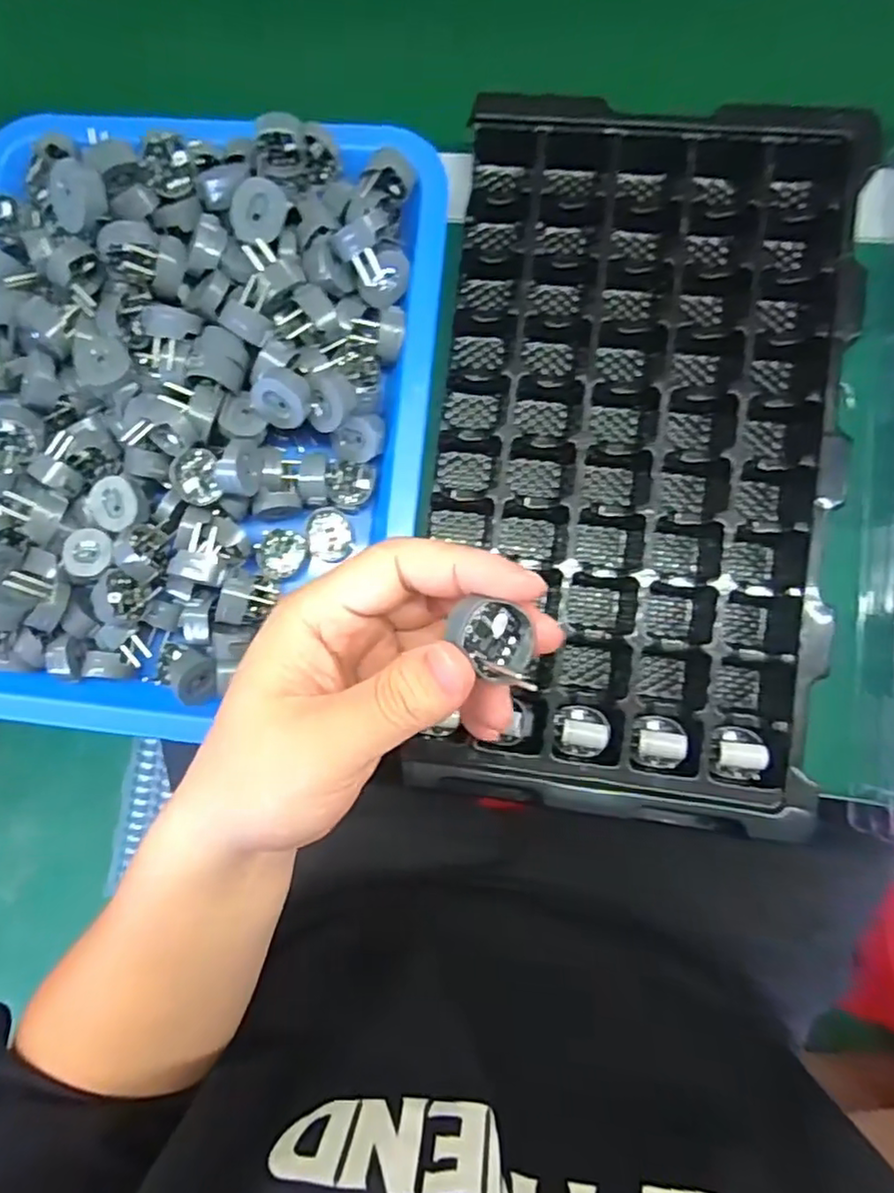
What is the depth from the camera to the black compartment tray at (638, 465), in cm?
33.5
